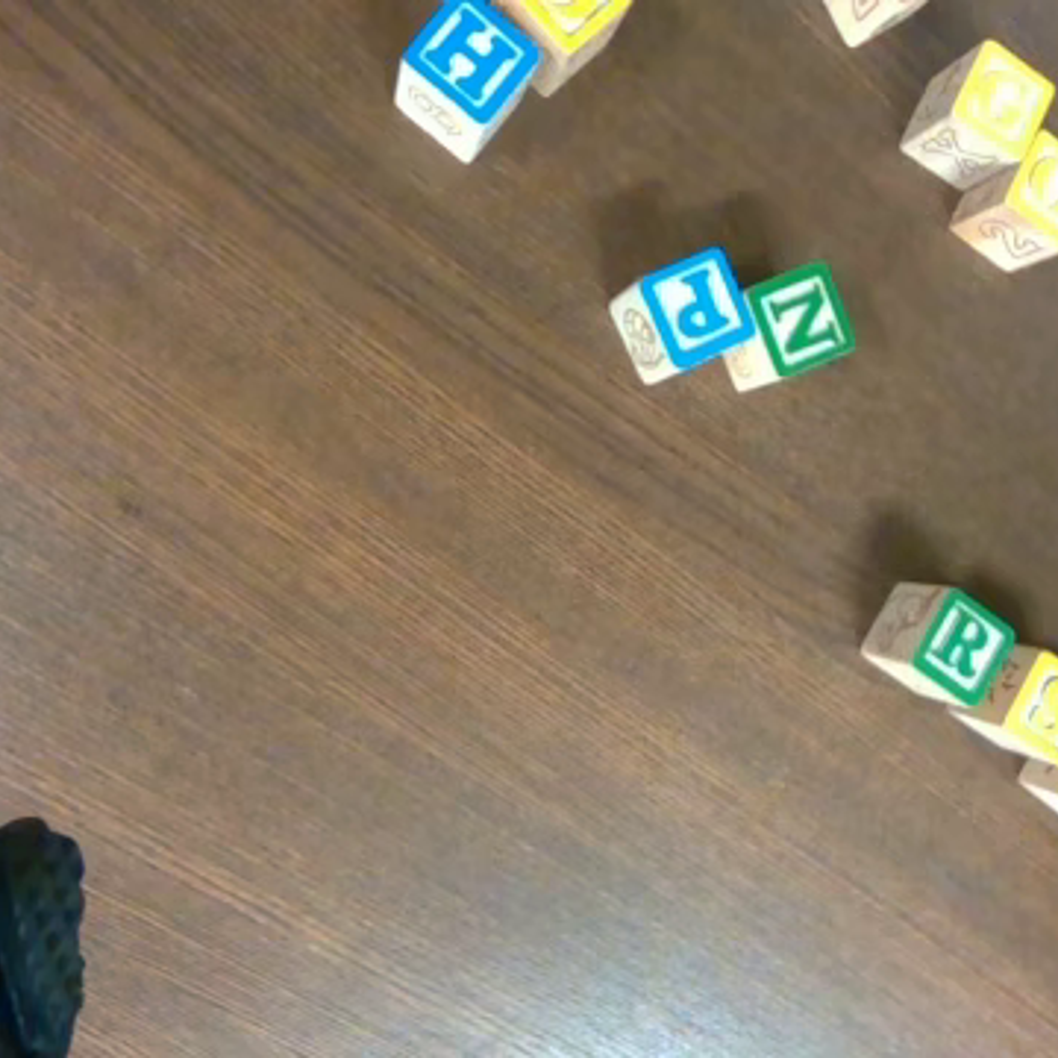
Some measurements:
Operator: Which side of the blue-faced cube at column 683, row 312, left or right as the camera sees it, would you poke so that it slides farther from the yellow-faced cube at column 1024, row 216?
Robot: right
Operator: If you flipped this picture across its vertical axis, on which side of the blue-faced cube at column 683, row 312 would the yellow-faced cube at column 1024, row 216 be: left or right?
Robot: left
